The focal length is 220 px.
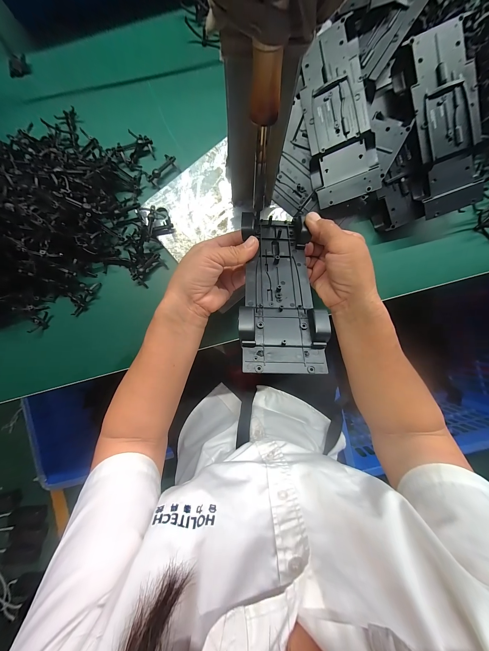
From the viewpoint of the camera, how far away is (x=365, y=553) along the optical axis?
174 mm

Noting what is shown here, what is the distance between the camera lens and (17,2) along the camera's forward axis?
0.309 metres

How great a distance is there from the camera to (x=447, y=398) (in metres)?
0.906

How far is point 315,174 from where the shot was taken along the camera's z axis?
0.978 ft

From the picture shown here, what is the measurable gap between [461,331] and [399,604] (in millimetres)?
990

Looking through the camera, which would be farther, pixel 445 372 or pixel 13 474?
pixel 13 474

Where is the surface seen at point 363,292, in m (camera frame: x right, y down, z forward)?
(0.124, -0.035, 0.228)

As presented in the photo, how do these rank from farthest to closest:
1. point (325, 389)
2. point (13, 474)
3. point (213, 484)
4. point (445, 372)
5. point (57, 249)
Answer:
point (13, 474) → point (445, 372) → point (325, 389) → point (57, 249) → point (213, 484)

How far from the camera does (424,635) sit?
130 millimetres

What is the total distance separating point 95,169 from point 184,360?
0.266 meters

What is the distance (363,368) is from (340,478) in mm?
132

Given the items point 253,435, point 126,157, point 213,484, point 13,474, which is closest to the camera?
point 213,484

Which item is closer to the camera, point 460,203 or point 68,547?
point 68,547

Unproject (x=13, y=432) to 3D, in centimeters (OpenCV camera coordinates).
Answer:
(-111.3, 51.6, 105.2)

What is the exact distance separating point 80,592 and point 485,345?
1144 millimetres

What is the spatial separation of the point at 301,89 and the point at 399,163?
0.160 m

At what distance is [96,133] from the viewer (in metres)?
0.326

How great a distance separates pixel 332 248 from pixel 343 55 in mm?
245

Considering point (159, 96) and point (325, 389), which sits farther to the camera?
point (325, 389)

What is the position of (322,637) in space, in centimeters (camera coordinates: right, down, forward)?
(4.4, 17.8, 12.5)

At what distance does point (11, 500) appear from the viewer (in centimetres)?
106.3

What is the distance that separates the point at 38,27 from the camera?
0.334 meters

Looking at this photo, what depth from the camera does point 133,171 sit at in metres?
0.328
